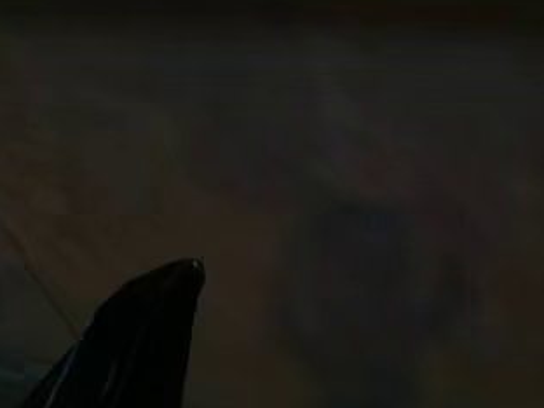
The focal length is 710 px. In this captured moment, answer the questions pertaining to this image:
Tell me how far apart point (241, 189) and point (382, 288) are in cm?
10.3

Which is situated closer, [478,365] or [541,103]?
[541,103]

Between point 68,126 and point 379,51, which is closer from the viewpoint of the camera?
point 379,51

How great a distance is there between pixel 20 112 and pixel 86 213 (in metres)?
0.081

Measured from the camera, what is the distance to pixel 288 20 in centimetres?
29.9

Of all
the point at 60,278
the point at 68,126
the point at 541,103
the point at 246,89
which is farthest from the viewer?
the point at 60,278

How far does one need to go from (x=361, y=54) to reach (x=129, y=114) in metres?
0.140

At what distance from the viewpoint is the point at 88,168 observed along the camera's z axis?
16.90 inches

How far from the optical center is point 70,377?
0.081 meters

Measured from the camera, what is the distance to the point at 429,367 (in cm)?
46.1

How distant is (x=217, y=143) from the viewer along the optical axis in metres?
0.374

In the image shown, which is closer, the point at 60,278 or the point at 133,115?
the point at 133,115

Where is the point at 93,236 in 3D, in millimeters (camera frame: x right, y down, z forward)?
(-116, 20, 481)

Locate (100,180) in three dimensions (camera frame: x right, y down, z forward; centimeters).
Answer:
(-10.1, -1.5, 43.3)

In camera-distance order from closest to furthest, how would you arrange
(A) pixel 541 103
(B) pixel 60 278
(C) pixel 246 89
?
(A) pixel 541 103 < (C) pixel 246 89 < (B) pixel 60 278

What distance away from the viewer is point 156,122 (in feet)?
1.240

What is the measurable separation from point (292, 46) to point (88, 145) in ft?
0.518

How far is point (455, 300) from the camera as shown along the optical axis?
0.401 metres

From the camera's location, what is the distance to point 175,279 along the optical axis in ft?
0.331

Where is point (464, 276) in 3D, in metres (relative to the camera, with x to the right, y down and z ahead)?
(0.106, 0.040, 0.382)

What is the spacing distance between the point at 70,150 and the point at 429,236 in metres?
0.211

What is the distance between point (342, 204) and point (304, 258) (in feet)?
0.193

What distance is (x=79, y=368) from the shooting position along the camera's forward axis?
83 mm
